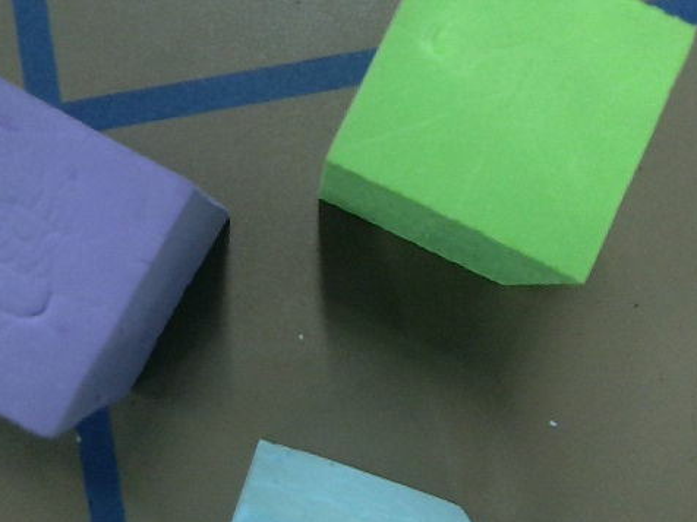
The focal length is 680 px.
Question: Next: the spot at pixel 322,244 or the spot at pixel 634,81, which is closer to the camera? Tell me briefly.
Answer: The spot at pixel 634,81, it seems.

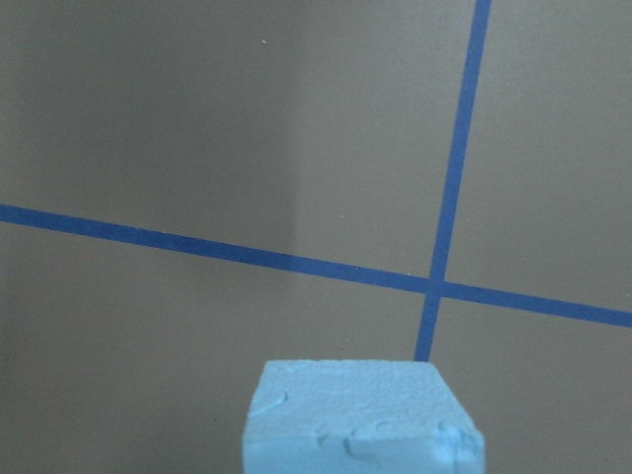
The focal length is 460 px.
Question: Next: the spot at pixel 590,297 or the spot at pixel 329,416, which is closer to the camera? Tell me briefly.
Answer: The spot at pixel 329,416, it seems.

